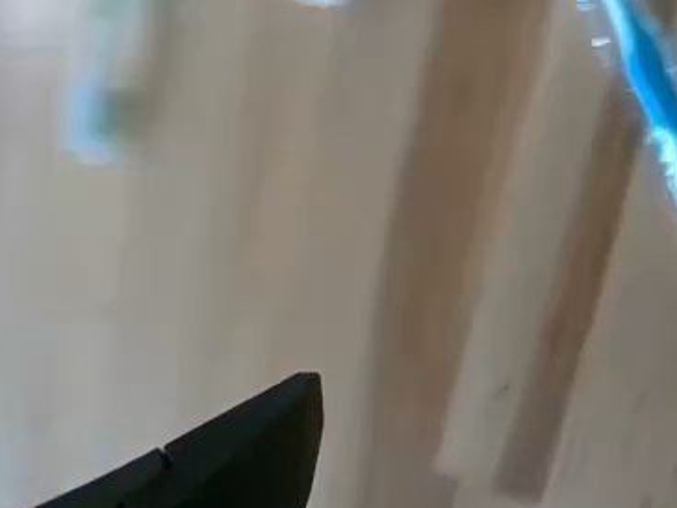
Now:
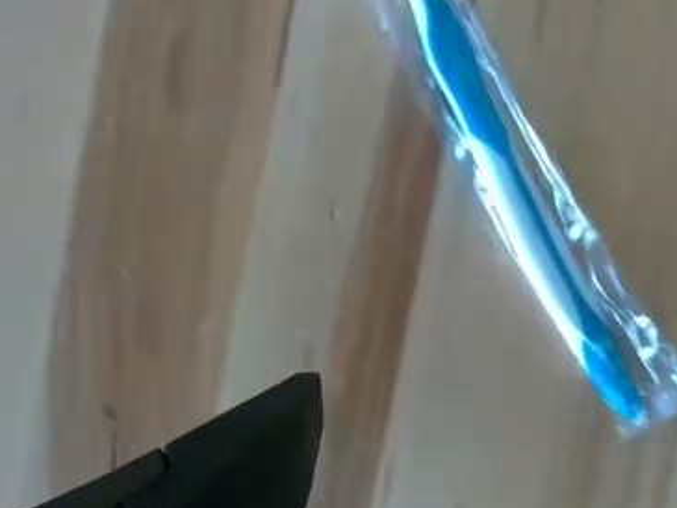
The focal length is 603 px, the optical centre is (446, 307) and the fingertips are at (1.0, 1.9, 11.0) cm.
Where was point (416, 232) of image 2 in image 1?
[613, 202]
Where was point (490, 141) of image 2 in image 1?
[672, 129]
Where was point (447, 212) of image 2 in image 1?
[638, 191]
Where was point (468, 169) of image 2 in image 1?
[655, 153]
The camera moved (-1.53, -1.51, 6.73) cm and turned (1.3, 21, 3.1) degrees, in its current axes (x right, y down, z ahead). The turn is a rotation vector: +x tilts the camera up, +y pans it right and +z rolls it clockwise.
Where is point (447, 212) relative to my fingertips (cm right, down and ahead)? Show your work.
Match in image 1: (638, 191)
Lens distortion: small
Corrected for the turn = (638, 191) rotated by (-1.3, -21, -3.1) degrees = (405, 206)
Disparity in x = 405 - 447 = -42 px
Pixels from centre = 405 - 446 = -41 px
Depth = (focal length * move right - pixels from centre * move ahead) / disparity = (603 * (-1.53) - (-41) * 6.73) / (-42) = (-922.59 - (-275.93)) / (-42) = -646.66 / (-42) = 15.4 cm
Right of the camera = (x - centre x) * depth / focal length = (447 - 446) * 15.4 / 603 = 0.0 cm
Down from the camera = (y - centre y) * depth / focal length = (212 - 307) * 15.4 / 603 = -2.4 cm
From the fingertips = (right, down, depth) - fingertips = (0.0, -2.4, 15.4) - (1.0, 1.9, 11.0) = (-1.0, -4.3, 4.4) cm
Between the fingers? no
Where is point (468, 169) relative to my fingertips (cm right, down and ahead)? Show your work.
Match in image 1: (655, 153)
Lens distortion: small
Corrected for the turn = (655, 153) rotated by (-1.3, -21, -3.1) degrees = (418, 171)
Disparity in x = 418 - 468 = -50 px
Pixels from centre = 418 - 446 = -28 px
Depth = (focal length * move right - pixels from centre * move ahead) / disparity = (603 * (-1.53) - (-28) * 6.73) / (-50) = (-922.59 - (-188.44)) / (-50) = -734.15 / (-50) = 14.7 cm
Right of the camera = (x - centre x) * depth / focal length = (468 - 446) * 14.7 / 603 = 0.5 cm
Down from the camera = (y - centre y) * depth / focal length = (169 - 307) * 14.7 / 603 = -3.4 cm
From the fingertips = (right, down, depth) - fingertips = (0.5, -3.4, 14.7) - (1.0, 1.9, 11.0) = (-0.5, -5.3, 3.7) cm
Between the fingers? no
